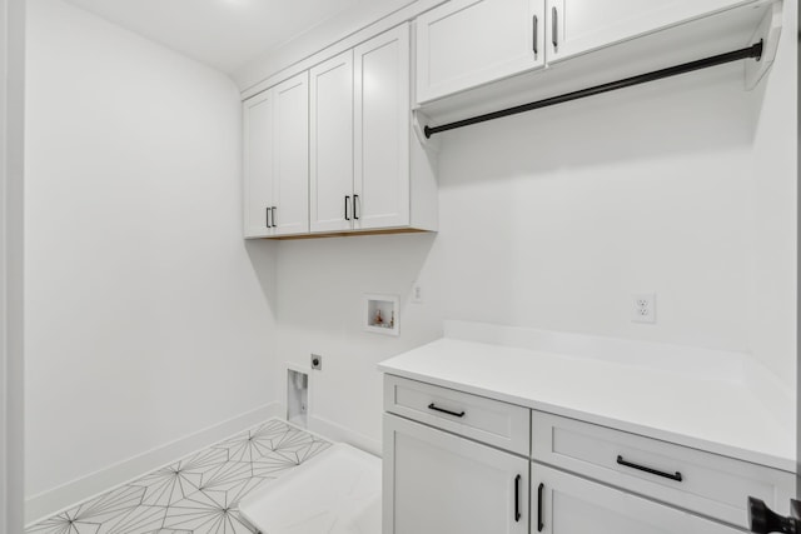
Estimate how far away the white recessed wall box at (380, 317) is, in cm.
219.5
